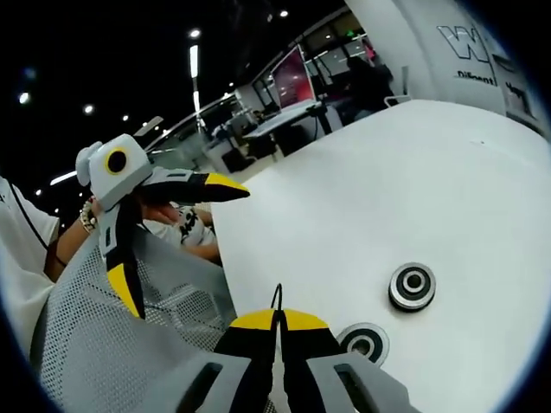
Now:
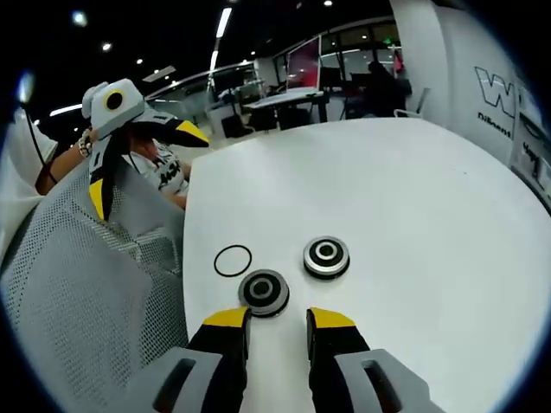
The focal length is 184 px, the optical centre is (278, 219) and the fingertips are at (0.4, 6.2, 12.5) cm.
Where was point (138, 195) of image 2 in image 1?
[164, 261]
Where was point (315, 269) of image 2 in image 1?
[407, 305]
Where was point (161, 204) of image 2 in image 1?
[192, 266]
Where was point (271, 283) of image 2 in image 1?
[370, 339]
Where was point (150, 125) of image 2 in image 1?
[167, 186]
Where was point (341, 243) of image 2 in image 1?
[423, 267]
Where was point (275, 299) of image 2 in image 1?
[379, 355]
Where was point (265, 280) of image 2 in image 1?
[363, 338]
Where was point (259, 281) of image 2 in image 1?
[357, 340]
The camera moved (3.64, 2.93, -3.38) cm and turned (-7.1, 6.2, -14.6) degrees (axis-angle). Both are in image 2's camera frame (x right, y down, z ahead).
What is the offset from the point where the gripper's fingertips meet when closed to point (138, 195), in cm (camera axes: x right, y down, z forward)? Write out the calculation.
Match in image 1: (164, 261)
Lens distortion: too large to triangulate
Depth ≈ 21.5 cm
Right of the camera ≈ -20.9 cm
Down from the camera ≈ -3.6 cm
From the fingertips = (right, down, depth) - fingertips = (-20.9, -3.6, 21.5) - (0.4, 6.2, 12.5) = (-21.3, -9.8, 9.0) cm
Is that point where the fingertips would close? no
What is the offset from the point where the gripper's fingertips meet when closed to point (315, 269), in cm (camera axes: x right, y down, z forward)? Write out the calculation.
Match in image 1: (407, 305)
Lens distortion: too large to triangulate
Depth ≈ 15.1 cm
Right of the camera ≈ 3.2 cm
Down from the camera ≈ 4.3 cm
From the fingertips = (right, down, depth) - fingertips = (3.2, 4.3, 15.1) - (0.4, 6.2, 12.5) = (2.8, -1.9, 2.6) cm
Is that point where the fingertips would close? no
